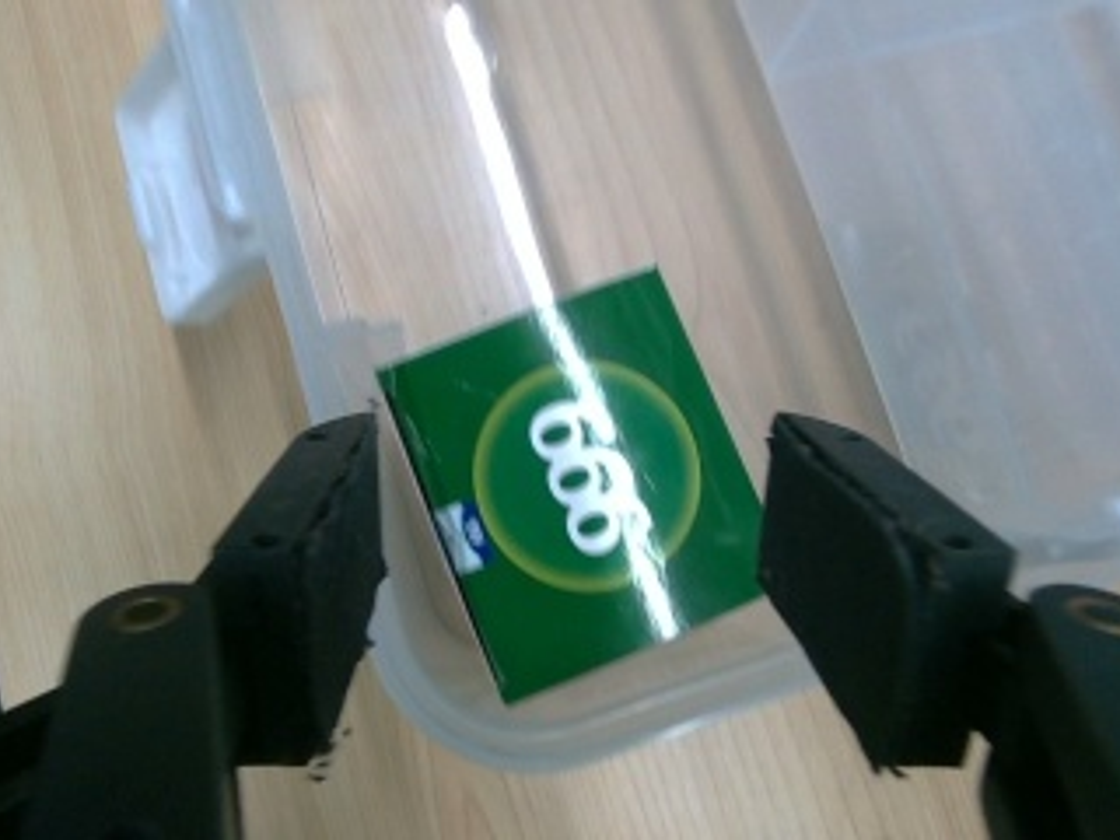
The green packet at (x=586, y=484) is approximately 2.9 in in width.
